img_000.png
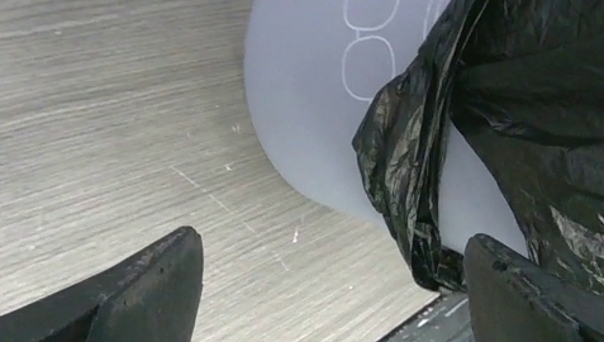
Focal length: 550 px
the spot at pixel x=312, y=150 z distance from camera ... 27.7 centimeters.
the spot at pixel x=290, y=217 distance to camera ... 35.5 centimeters.
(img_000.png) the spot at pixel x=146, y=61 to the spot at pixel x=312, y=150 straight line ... 9.4 centimeters.
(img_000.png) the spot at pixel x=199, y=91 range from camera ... 30.0 centimeters.
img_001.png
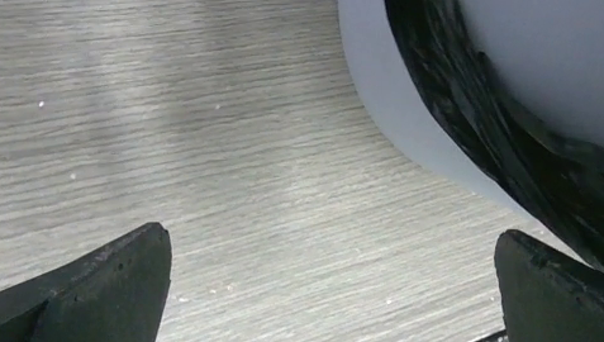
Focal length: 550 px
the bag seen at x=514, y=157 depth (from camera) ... 13.4 centimeters.
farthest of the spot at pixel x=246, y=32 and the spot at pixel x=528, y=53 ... The spot at pixel x=246, y=32.
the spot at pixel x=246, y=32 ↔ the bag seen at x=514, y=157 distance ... 14.3 centimeters.
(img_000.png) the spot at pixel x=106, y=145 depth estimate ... 27.1 centimeters.
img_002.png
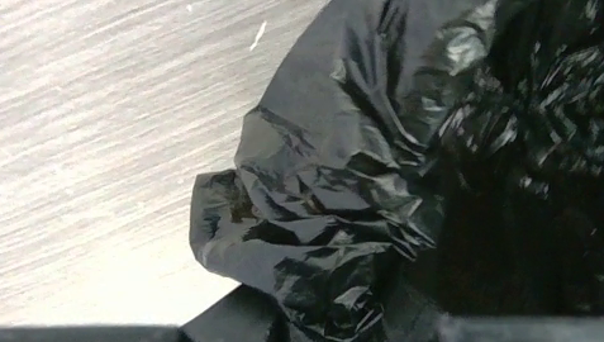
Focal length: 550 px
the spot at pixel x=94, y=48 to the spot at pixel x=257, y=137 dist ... 35.7 centimeters.
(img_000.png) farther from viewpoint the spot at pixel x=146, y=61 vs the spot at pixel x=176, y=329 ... The spot at pixel x=146, y=61.
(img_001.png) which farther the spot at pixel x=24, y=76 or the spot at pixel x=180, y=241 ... The spot at pixel x=180, y=241.
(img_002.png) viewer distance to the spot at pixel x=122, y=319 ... 45.1 centimeters.
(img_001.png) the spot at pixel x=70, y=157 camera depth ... 22.3 centimeters.
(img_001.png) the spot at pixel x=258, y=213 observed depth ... 25.9 centimeters.
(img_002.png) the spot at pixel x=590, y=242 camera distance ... 23.8 centimeters.
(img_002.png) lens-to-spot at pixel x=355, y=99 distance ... 10.2 centimeters.
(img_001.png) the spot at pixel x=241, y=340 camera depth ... 26.9 centimeters.
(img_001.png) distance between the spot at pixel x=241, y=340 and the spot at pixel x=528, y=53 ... 19.9 centimeters.
